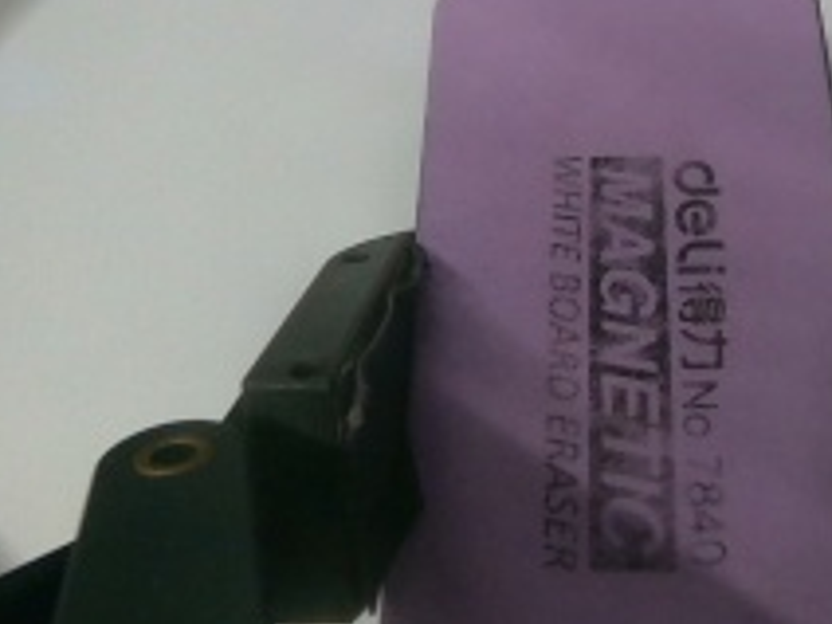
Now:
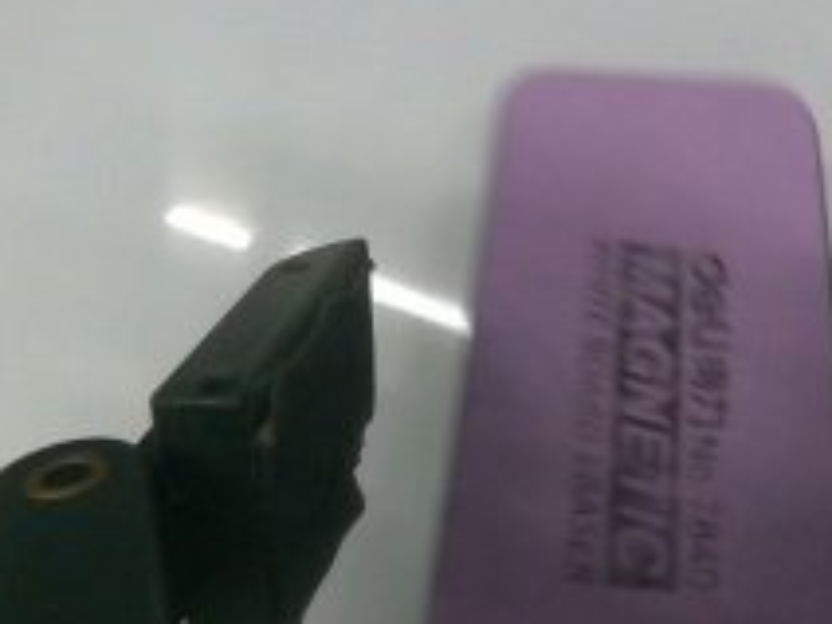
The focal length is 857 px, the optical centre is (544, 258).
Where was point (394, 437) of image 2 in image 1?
out of view
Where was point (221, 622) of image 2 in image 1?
on the gripper
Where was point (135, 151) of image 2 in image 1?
out of view
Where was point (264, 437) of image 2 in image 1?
on the gripper
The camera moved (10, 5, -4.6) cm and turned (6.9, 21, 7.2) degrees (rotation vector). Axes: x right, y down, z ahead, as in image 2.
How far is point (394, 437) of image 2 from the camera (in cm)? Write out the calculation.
In image 1: out of view, so can't triangulate
Estimated depth ~ 14.1 cm
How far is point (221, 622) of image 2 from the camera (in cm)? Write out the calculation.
In image 1: it moves with the camera, so can't triangulate
Estimated depth ~ 7.1 cm
